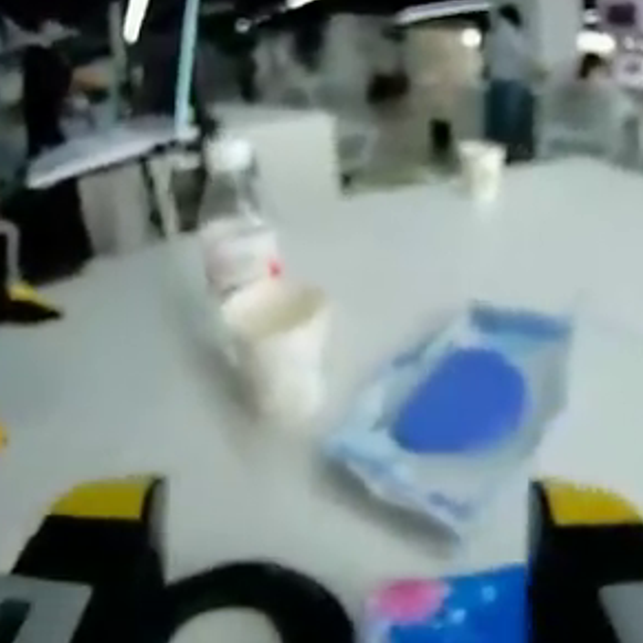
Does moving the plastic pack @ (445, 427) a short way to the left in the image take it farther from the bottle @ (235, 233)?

no

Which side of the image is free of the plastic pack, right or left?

left

